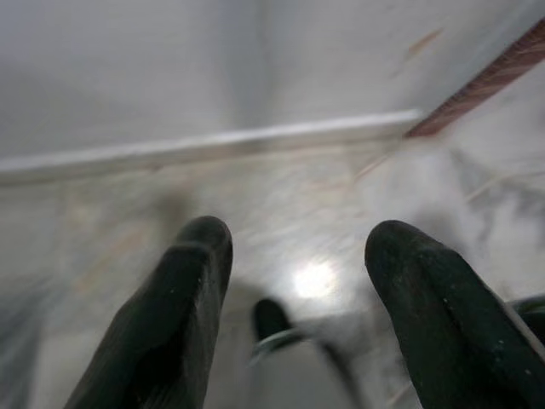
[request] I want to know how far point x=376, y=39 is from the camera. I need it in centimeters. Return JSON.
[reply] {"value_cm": 39.1}
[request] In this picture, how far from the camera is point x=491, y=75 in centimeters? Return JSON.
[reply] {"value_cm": 45.5}
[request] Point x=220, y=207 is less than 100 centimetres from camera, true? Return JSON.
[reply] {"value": true}
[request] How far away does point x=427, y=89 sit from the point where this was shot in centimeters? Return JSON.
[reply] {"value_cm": 53.3}
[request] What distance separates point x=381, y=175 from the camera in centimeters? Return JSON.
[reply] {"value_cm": 70.8}
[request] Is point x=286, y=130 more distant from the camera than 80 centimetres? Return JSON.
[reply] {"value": false}
